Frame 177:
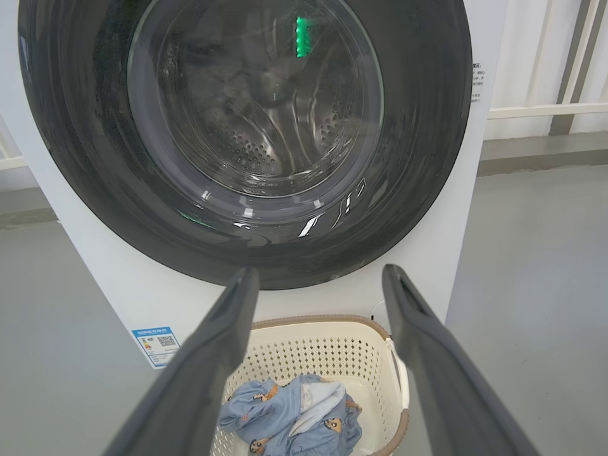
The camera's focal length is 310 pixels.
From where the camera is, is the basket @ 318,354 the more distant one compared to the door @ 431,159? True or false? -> True.
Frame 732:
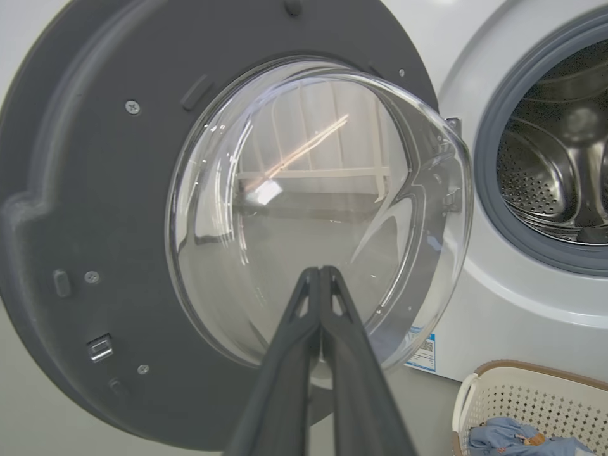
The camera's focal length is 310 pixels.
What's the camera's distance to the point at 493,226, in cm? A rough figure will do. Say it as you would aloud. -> Forty-five centimetres.
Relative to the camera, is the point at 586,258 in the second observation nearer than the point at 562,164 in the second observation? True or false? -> True.
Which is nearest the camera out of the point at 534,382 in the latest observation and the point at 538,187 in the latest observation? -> The point at 534,382 in the latest observation.
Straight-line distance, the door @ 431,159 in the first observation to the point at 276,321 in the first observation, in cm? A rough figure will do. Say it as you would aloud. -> Thirty-six centimetres.
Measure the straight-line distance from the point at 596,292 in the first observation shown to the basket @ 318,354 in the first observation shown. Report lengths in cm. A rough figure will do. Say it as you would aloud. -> Sixty-five centimetres.
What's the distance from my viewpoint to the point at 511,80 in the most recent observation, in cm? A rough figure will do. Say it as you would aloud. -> Thirty-five centimetres.
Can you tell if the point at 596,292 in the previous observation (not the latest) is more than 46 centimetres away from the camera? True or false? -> True.
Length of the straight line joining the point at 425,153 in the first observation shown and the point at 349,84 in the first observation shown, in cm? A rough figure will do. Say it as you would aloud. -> Thirteen centimetres.
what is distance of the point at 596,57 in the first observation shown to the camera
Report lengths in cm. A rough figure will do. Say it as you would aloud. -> One hundred sixteen centimetres.
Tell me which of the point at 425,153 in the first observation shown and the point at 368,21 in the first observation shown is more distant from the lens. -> The point at 425,153 in the first observation shown.
